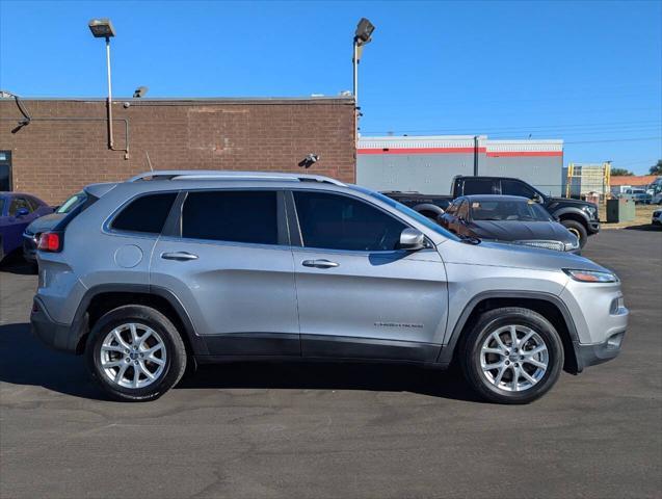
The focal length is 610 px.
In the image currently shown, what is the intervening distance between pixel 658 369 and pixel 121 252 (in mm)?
5288

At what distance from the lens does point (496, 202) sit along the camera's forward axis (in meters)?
11.7

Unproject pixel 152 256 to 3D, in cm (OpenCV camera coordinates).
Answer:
(-148, 6, 501)

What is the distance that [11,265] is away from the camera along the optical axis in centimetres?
1334

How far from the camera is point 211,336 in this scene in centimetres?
501

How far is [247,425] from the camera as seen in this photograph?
463cm

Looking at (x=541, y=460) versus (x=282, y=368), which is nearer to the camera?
(x=541, y=460)

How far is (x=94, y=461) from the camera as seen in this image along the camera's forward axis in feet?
13.2

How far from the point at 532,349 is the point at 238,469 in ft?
8.50

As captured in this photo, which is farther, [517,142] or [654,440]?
[517,142]

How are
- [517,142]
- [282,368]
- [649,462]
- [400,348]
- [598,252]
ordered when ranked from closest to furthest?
1. [649,462]
2. [400,348]
3. [282,368]
4. [598,252]
5. [517,142]

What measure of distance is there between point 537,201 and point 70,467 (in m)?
14.3

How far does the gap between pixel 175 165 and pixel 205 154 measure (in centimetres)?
98

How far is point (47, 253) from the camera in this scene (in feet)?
17.1

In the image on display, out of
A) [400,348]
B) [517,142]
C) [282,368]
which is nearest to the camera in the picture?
[400,348]

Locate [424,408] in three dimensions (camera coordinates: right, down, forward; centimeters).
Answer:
(77, 131, 501)

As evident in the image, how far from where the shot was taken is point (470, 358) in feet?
16.3

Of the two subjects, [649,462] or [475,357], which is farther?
[475,357]

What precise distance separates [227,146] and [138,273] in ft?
44.8

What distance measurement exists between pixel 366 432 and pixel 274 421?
730mm

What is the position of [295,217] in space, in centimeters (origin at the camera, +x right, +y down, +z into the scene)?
(-30, -27, 508)

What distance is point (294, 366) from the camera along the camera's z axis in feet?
20.0

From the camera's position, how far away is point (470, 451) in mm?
4184
